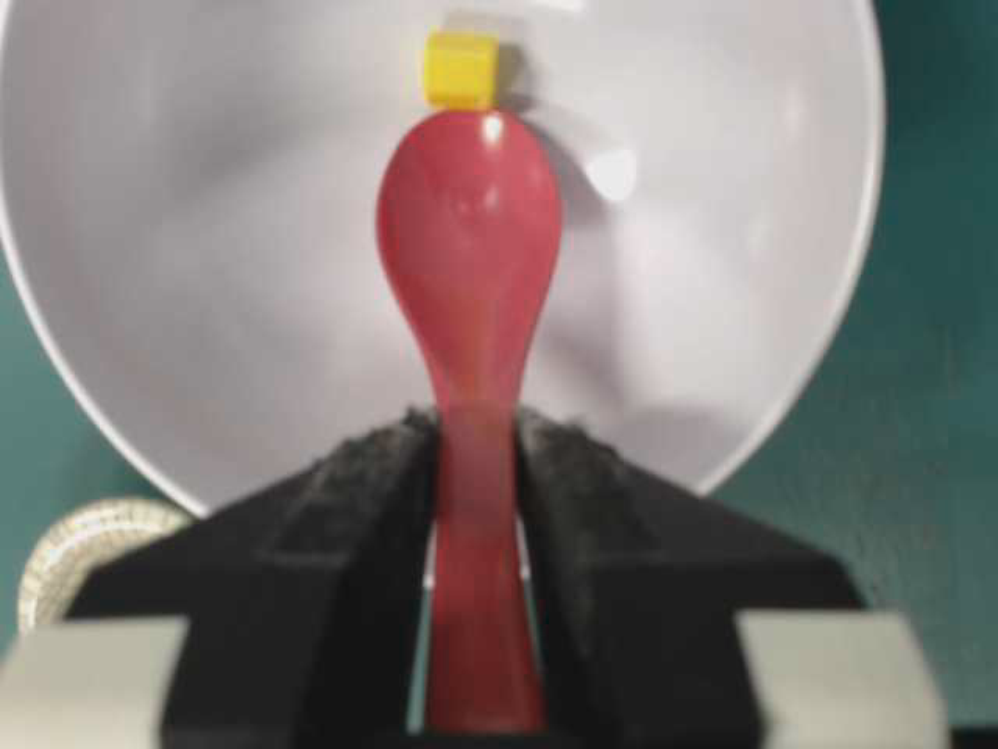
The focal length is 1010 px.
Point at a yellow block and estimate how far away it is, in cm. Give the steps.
Position in the image: (463, 70)
Edges: (424, 70), (498, 70)
Size in pixels = 498 − 424 = 74 px
Physical size ≈ 1.6 cm
Depth = focal length × physical size ÷ size in pixels = 1010 × 1.6 ÷ 74 = 21.8 cm
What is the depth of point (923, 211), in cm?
24.4
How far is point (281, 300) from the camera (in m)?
0.240
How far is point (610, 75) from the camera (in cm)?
23.2
